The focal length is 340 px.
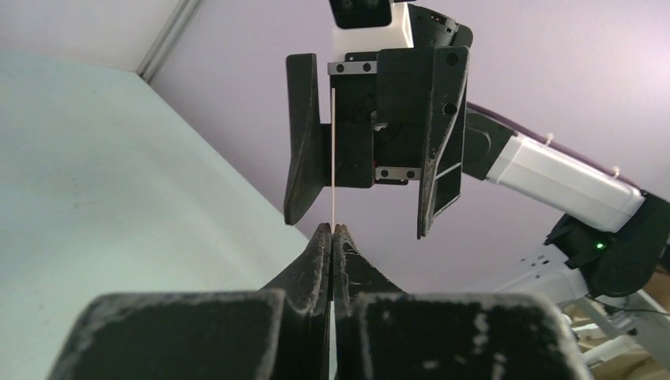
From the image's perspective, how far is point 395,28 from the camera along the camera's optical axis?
23.9 centimetres

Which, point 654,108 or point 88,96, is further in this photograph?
point 654,108

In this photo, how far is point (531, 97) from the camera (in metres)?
0.661

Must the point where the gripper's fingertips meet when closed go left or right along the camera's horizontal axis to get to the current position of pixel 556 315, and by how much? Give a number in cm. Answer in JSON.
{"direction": "right", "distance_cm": 2.3}

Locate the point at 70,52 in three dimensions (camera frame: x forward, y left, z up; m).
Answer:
(0.614, 0.486, 0.253)

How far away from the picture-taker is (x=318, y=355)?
0.195 feet

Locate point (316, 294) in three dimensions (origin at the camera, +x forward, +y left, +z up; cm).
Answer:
(7.7, 0.5, -2.3)

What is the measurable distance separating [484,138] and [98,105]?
616 mm

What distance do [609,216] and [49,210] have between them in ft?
2.031

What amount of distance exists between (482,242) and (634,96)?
1.277 ft

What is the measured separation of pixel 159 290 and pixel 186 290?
0.106 feet

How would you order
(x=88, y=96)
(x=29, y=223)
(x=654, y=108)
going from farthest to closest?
(x=654, y=108) → (x=88, y=96) → (x=29, y=223)

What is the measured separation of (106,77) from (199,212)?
0.359 meters

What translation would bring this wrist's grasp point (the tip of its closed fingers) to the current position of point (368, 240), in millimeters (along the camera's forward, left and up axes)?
(649, -76, -97)

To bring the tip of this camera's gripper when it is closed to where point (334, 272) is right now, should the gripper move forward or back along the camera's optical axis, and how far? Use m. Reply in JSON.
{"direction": "back", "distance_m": 0.054}

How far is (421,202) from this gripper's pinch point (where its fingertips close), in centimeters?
5.7

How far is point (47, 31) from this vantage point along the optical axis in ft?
1.826

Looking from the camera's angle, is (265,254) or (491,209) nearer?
(265,254)

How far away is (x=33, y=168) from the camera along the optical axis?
1.308ft

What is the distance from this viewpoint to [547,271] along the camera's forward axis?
41.8cm

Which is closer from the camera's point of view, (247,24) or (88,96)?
(88,96)

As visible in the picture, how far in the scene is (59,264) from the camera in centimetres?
33.8

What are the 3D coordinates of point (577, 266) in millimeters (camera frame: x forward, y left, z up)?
(399, -285, -89)

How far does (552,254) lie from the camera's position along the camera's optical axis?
432mm

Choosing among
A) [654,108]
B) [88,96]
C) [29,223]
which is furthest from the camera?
[654,108]

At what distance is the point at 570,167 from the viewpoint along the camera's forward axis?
0.348m

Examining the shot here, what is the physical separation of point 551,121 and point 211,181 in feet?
2.211
